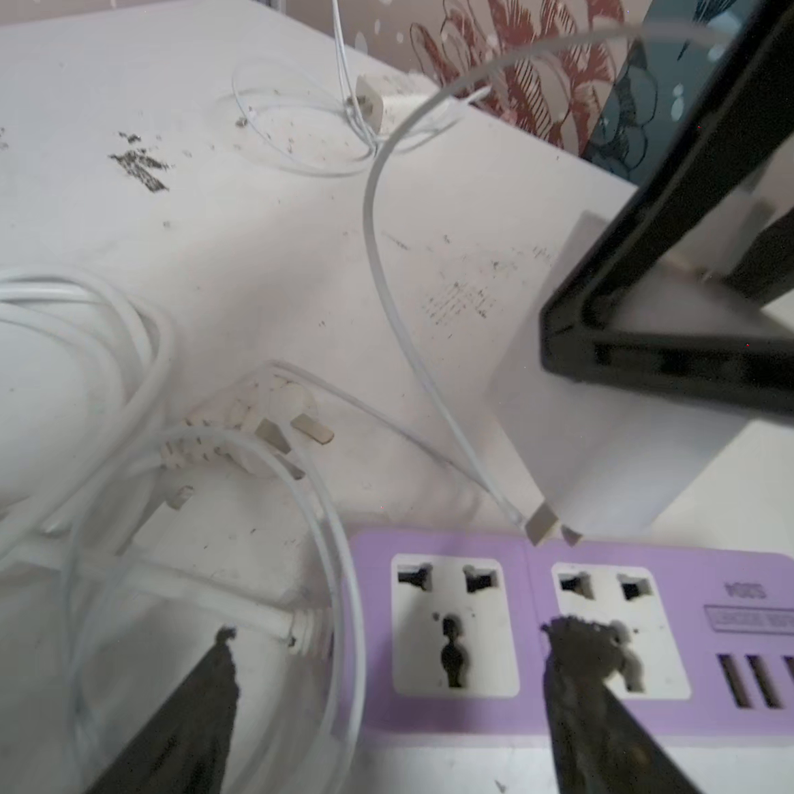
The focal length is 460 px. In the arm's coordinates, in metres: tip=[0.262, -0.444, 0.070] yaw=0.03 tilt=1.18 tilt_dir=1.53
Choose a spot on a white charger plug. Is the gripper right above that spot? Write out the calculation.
White charger plug: pixel (606, 438)
Spot straight below the gripper: (367, 690)
Error right in the picture ≈ 0.038 m
Error up in the picture ≈ 0.030 m
Picture right, in the arm's axes = (cos(yaw), sin(yaw)) = (cos(0.03), sin(0.03)) = (1.000, 0.030)
Picture up, in the arm's axes = (-sin(yaw), cos(yaw)) = (-0.030, 1.000)
Move = error right × picture right + error up × picture up = 0.038 × (1.000, 0.030) + 0.030 × (-0.030, 1.000) = (0.037, 0.031) m
Target = tip + move = (0.262, -0.444) + (0.037, 0.031) = (0.299, -0.413) m
Distance to move = √(0.037² + 0.031²) = 0.048 m
Lined up (within 0.02 m)? 0.048 ≥ 0.02, so no
